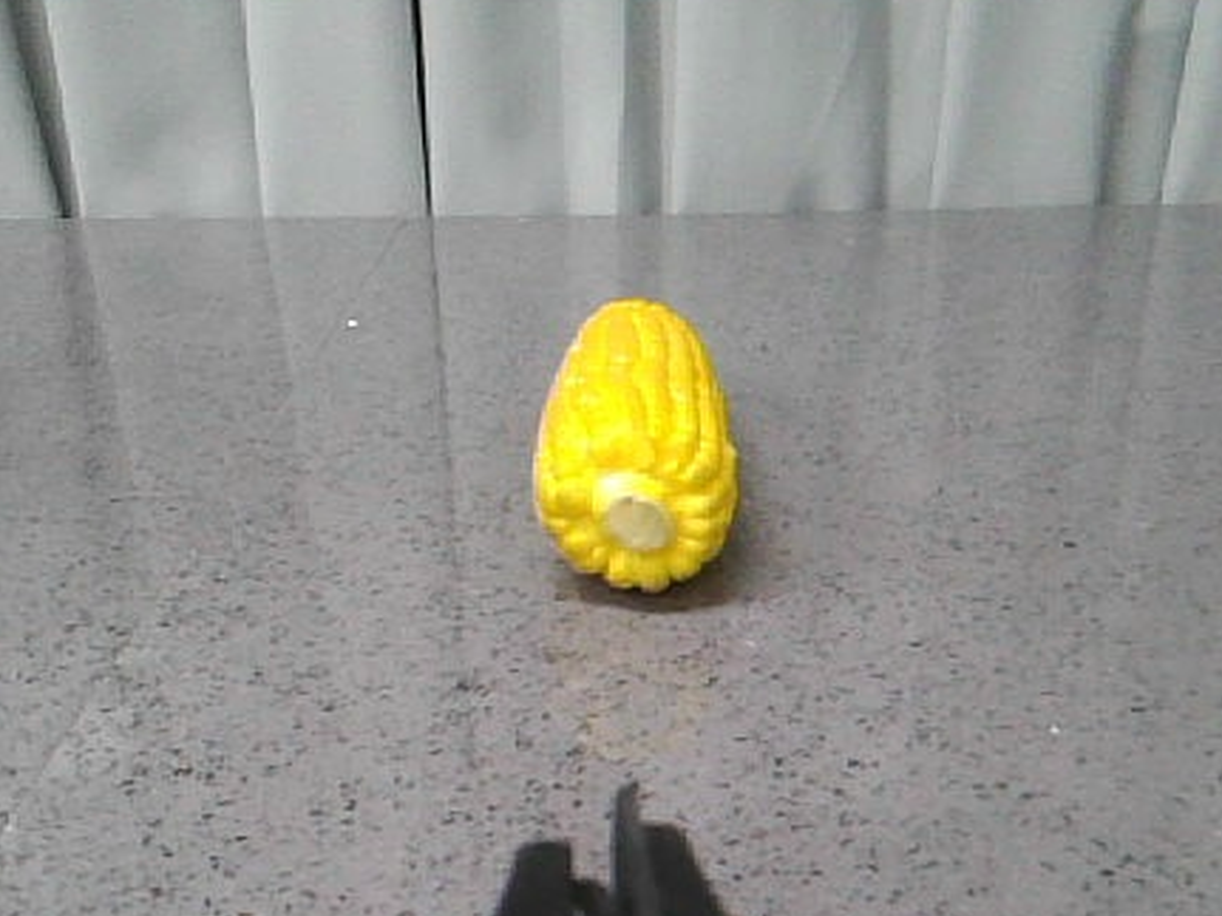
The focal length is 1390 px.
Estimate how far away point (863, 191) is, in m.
0.744
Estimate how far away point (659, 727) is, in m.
0.298
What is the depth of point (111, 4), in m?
0.709
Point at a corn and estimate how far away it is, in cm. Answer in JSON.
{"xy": [633, 466], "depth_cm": 33.0}
